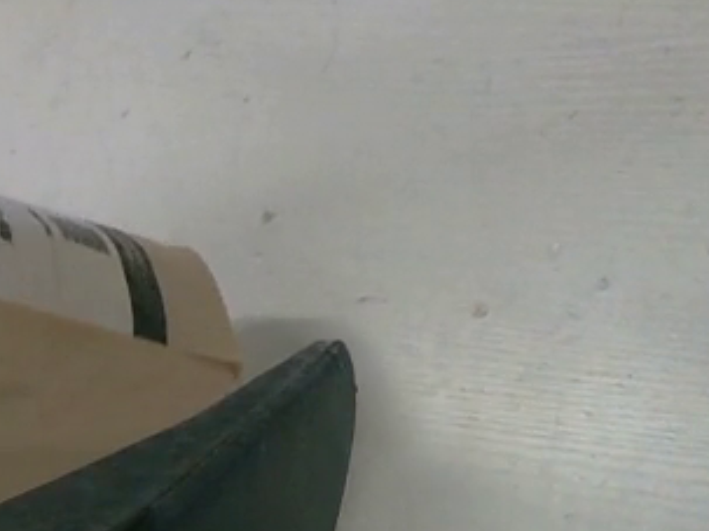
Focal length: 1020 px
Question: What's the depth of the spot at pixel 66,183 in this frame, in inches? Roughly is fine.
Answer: Looks like 17 in.

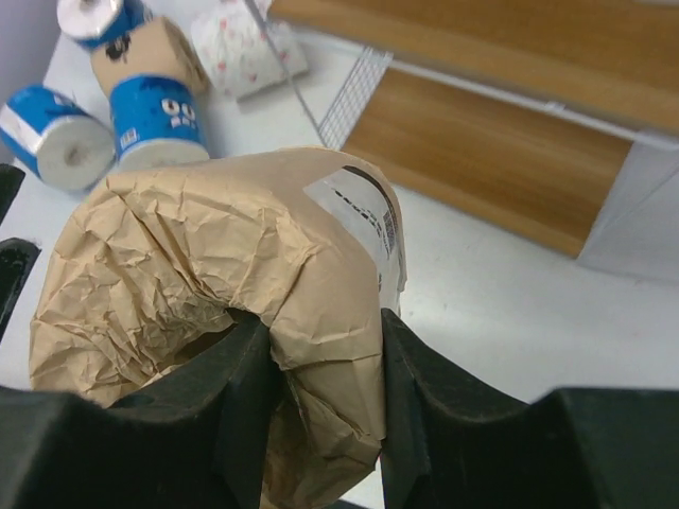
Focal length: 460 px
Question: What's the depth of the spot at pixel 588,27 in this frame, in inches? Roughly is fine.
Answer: Looks like 11 in.

